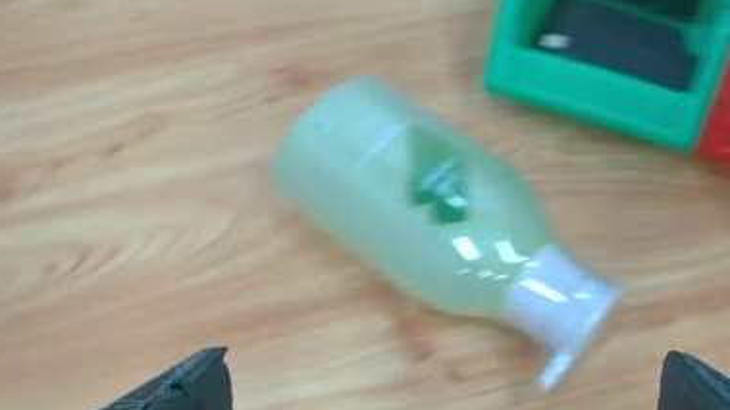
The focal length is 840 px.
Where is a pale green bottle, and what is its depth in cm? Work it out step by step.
Position in the image: (428, 206)
Endpoints: (298, 118), (600, 328)
Span in the image = √((600 − 298)² + (328 − 118)²) = 368 px
Physical span ≈ 18.1 cm
Depth = focal length × physical span / span in the image = 840 × 18.1 / 368 = 41.3 cm
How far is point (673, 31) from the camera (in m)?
0.505
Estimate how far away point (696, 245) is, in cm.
45.0
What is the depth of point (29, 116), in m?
0.495
